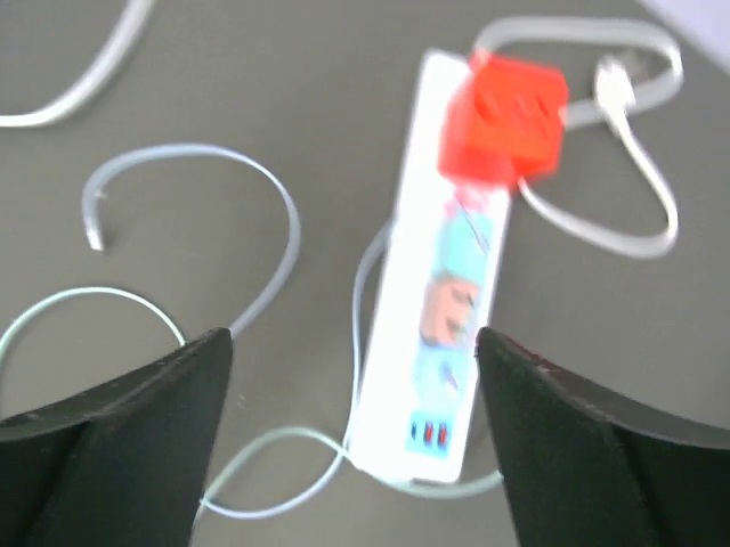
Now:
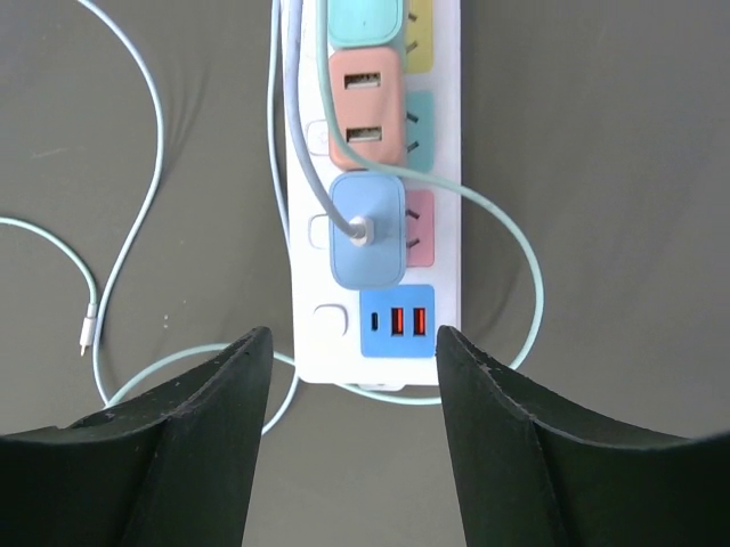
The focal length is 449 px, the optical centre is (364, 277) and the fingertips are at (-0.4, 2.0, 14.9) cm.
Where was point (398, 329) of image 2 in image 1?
[427, 439]
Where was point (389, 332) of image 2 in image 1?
[421, 439]
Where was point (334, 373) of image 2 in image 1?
[379, 461]
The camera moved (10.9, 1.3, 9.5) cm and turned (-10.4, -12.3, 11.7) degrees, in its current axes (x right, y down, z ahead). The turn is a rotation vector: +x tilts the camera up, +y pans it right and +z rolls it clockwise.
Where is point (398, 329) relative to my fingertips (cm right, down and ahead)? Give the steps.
Same point in image 1: (427, 439)
Lens distortion: small
Corrected for the turn = (427, 439) rotated by (10.4, 12.3, -11.7) degrees = (549, 333)
Parallax in x = 549 - 398 = 151 px
Pixels from centre = 549 - 364 = 185 px
Depth = (focal length * move right - pixels from centre * move ahead) / parallax = (449 * 10.9 - 185 * 9.5) / 151 = (4894.1 - 1757.5) / 151 = 3136.6 / 151 = 20.8 cm
Right of the camera = (x - centre x) * depth / focal length = (398 - 364) * 20.8 / 449 = 1.6 cm
Down from the camera = (y - centre y) * depth / focal length = (329 - 277) * 20.8 / 449 = 2.4 cm
Offset = (right, down, depth) - fingertips = (1.6, 2.4, 20.8) - (-0.4, 2.0, 14.9) = (2.0, 0.4, 5.9) cm
Between the fingers? no
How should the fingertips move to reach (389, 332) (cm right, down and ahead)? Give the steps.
Same point in image 1: (421, 439)
Lens distortion: small
Corrected for the turn = (421, 439) rotated by (10.4, 12.3, -11.7) degrees = (542, 334)
Parallax in x = 542 - 389 = 153 px
Pixels from centre = 542 - 364 = 178 px
Depth = (focal length * move right - pixels from centre * move ahead) / parallax = (449 * 10.9 - 178 * 9.5) / 153 = (4894.1 - 1691) / 153 = 3203.1 / 153 = 20.9 cm
Right of the camera = (x - centre x) * depth / focal length = (389 - 364) * 20.9 / 449 = 1.2 cm
Down from the camera = (y - centre y) * depth / focal length = (332 - 277) * 20.9 / 449 = 2.6 cm
Offset = (right, down, depth) - fingertips = (1.2, 2.6, 20.9) - (-0.4, 2.0, 14.9) = (1.6, 0.6, 6.0) cm
Between the fingers? no
